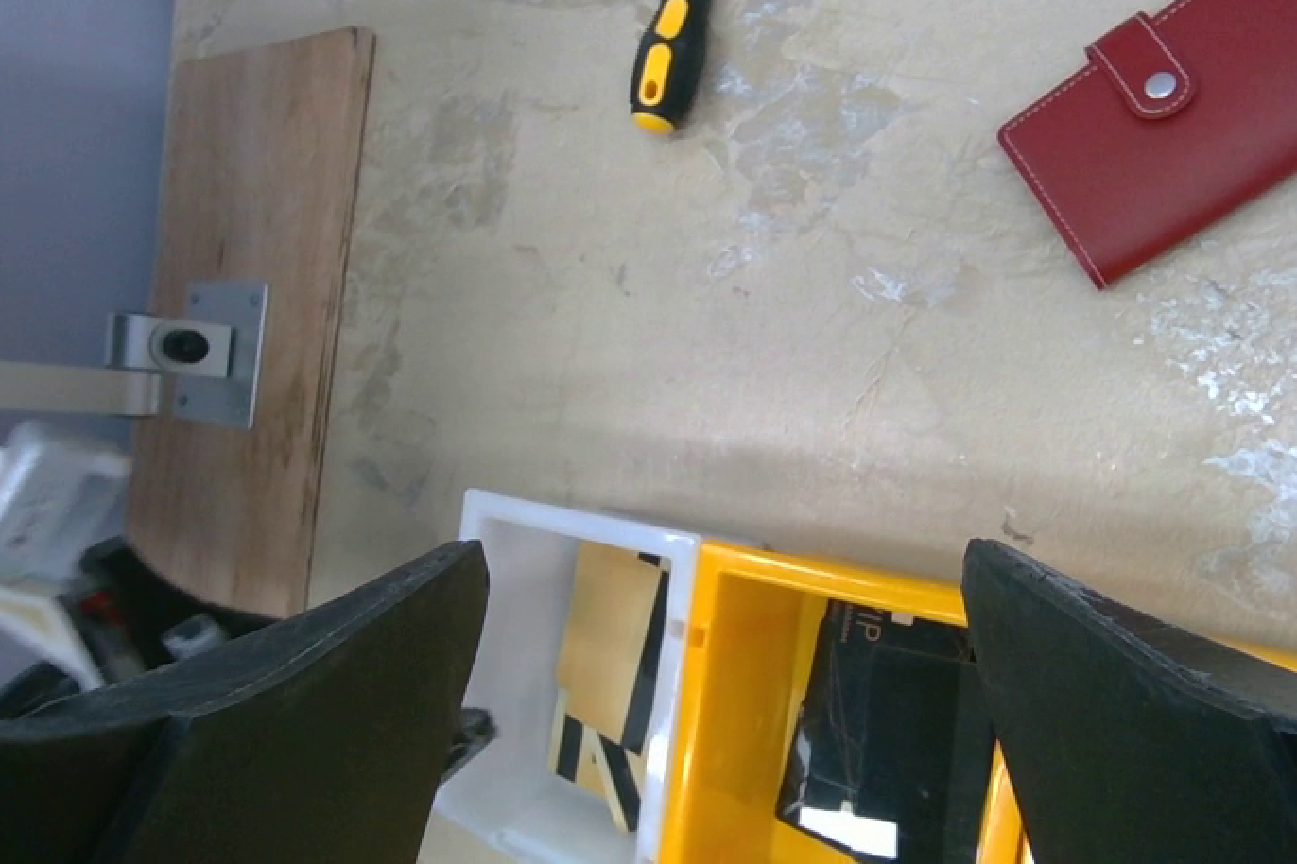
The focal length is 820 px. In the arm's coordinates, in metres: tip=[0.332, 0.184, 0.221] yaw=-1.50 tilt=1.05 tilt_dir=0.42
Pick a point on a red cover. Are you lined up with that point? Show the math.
Red cover: pixel (1229, 84)
Where the gripper would land if lowered straight down: (989, 550)
Offset right in the picture: about 0.093 m
Offset up in the picture: about 0.155 m
Picture right, in the arm's axes = (cos(yaw), sin(yaw)) = (cos(-1.50), sin(-1.50)) = (0.071, -0.997)
Picture up, in the arm's axes = (-sin(yaw), cos(yaw)) = (0.997, 0.071)
Move = offset right * picture right + offset up * picture up = 0.093 * (0.071, -0.997) + 0.155 * (0.997, 0.071) = (0.161, -0.082) m
New position = tip + move = (0.332, 0.184) + (0.161, -0.082) = (0.493, 0.102) m
Length of the move = sqrt(0.161^2 + (-0.082)^2) = 0.181 m
Lined up (within 0.02 m)? 0.181 >= 0.02, so no
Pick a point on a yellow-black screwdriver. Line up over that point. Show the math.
Yellow-black screwdriver: pixel (666, 70)
Where the gripper would land if lowered straight down: (989, 550)
Offset right in the picture: about -0.130 m
Offset up in the picture: about 0.222 m
Picture right, in the arm's axes = (cos(yaw), sin(yaw)) = (cos(-1.50), sin(-1.50)) = (0.071, -0.997)
Picture up, in the arm's axes = (-sin(yaw), cos(yaw)) = (0.997, 0.071)
Move = offset right * picture right + offset up * picture up = -0.130 * (0.071, -0.997) + 0.222 * (0.997, 0.071) = (0.212, 0.145) m
New position = tip + move = (0.332, 0.184) + (0.212, 0.145) = (0.544, 0.329) m
Length of the move = sqrt(0.212^2 + 0.145^2) = 0.257 m
Lined up before the move (within 0.02 m)? 0.257 >= 0.02, so no
